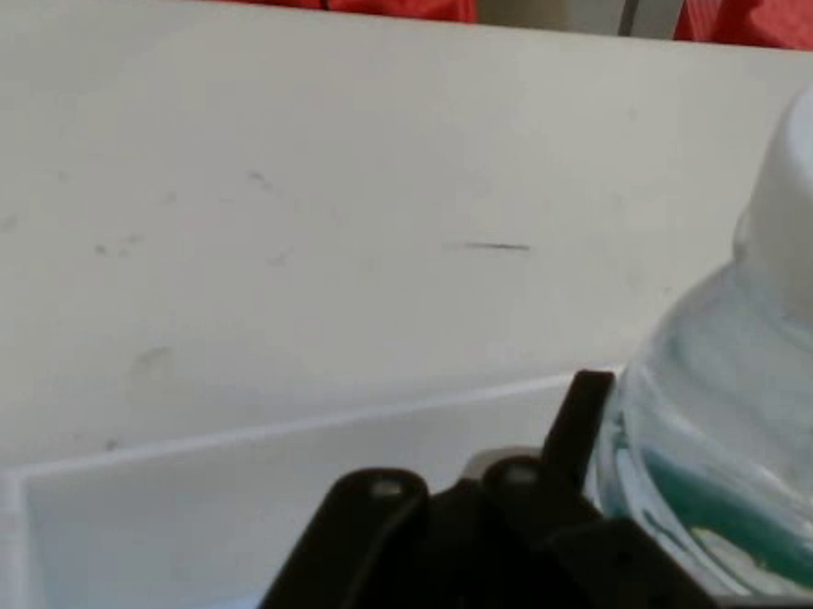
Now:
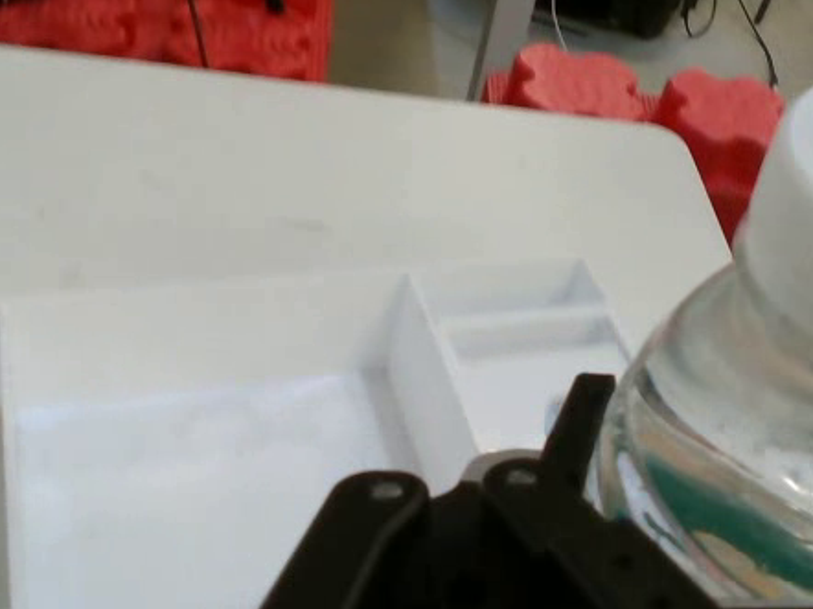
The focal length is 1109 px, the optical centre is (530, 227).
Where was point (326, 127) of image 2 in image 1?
[506, 89]
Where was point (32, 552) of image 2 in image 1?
out of view
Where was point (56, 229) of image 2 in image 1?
[118, 271]
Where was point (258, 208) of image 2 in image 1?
[423, 222]
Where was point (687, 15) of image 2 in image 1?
out of view
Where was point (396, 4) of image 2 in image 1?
out of view
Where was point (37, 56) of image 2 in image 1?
out of view
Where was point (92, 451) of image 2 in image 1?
out of view
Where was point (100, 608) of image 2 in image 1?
out of view
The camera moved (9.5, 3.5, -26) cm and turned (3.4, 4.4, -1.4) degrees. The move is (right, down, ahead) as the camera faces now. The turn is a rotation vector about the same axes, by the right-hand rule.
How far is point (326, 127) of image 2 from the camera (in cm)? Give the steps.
Same point in image 1: (506, 89)
Lens distortion: small
With the camera's turn undone = (506, 89) rotated by (-3.4, -4.4, 1.4) degrees = (423, 153)
Parallax in x = 423 - 326 = 97 px
Pixels from centre = 423 - 530 = -107 px
Depth = (focal length · move right - pixels from centre · move ahead) / parallax = (1109 · 9.5 - (-107) · (-26)) / 97 = (10535.5 - 2782) / 97 = 7753.5 / 97 = 79.9 cm
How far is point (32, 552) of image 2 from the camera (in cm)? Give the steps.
Same point in image 1: out of view, so can't triangulate
Depth by eye ≈ 49.9 cm
